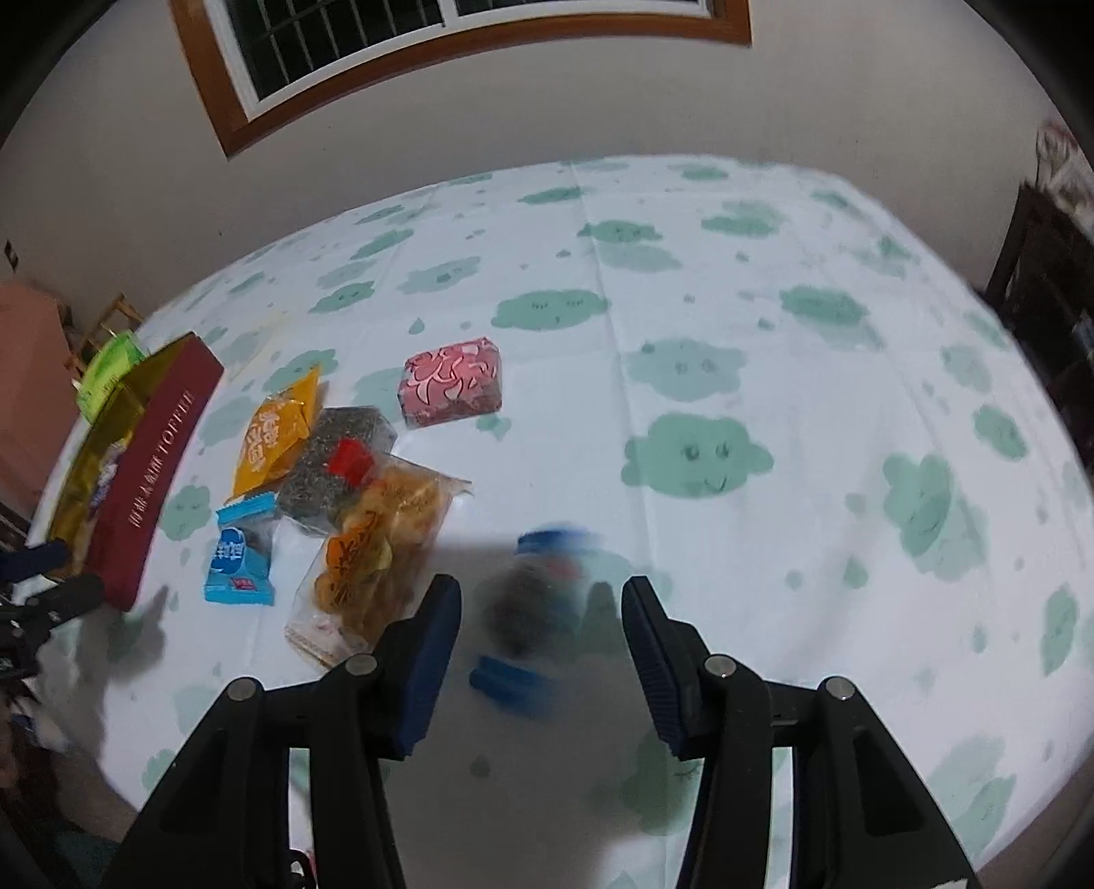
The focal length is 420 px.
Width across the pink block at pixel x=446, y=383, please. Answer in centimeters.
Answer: Approximately 5.0cm
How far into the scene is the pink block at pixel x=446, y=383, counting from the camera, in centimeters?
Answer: Approximately 18.8cm
